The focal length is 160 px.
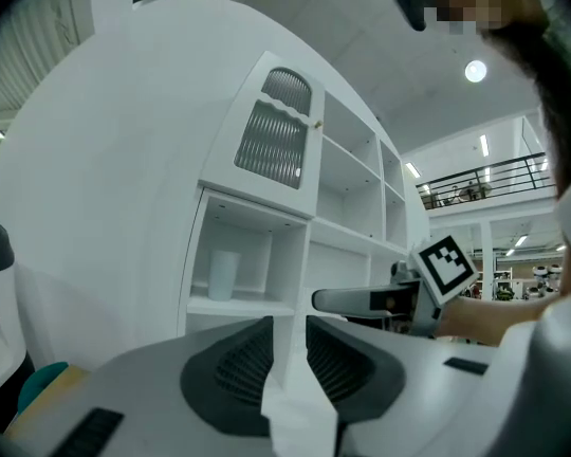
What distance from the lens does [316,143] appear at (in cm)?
47.2

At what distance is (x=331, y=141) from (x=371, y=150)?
381 mm

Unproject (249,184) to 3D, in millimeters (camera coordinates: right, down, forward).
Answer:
(-81, -98, 345)

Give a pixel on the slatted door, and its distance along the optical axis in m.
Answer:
(273, 135), 0.402 m

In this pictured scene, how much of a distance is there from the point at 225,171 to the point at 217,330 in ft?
1.037

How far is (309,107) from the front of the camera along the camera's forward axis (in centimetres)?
49.3

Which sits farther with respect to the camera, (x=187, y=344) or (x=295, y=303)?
(x=295, y=303)

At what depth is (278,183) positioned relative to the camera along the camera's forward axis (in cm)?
38.2

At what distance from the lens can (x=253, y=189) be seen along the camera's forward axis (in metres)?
0.348

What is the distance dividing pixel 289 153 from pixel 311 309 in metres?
0.633

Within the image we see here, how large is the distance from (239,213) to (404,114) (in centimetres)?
605.9

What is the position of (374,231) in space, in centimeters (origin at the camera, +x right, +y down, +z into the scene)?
(39.7, 0.9, 65.1)

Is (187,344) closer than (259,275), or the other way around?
(187,344)

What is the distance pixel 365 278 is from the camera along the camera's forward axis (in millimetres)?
888

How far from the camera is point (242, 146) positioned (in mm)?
354

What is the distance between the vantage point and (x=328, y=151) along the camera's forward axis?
1.904 ft

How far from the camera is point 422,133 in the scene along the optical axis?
11.048 ft

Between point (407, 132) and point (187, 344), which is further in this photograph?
point (407, 132)
